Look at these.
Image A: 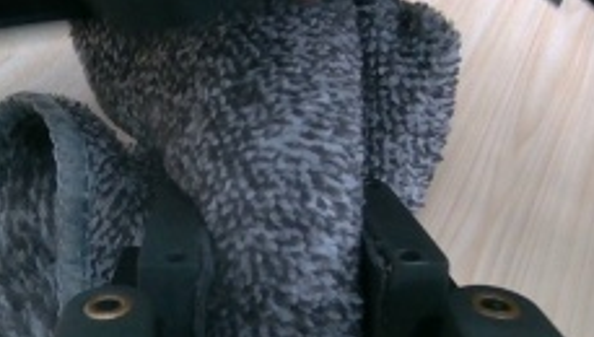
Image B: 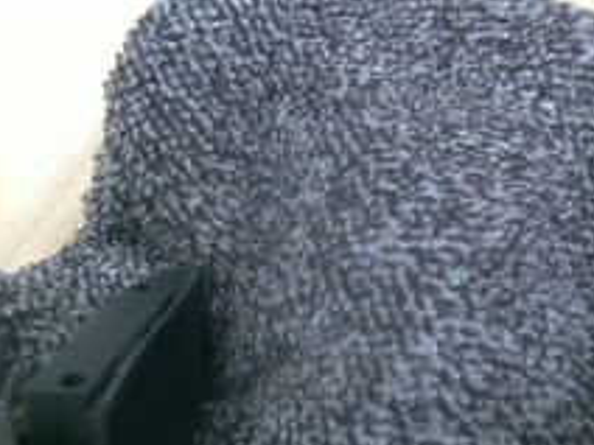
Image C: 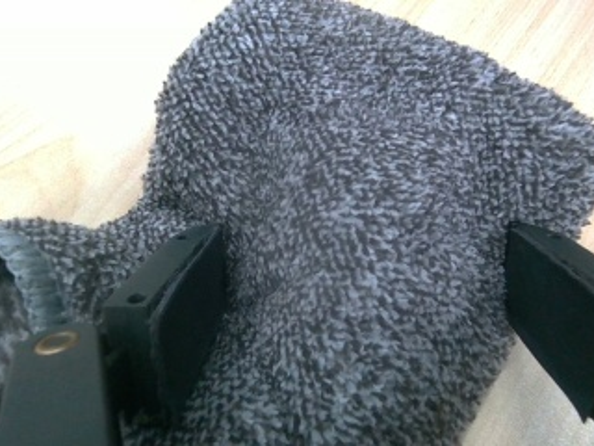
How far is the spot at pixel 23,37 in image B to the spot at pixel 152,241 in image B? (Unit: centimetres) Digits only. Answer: 8.8
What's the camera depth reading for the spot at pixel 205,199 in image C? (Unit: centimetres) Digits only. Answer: 9.3
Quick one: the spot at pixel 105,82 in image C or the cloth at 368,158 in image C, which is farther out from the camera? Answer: spot at pixel 105,82 in image C
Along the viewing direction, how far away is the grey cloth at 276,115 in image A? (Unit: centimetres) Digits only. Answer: 7.8
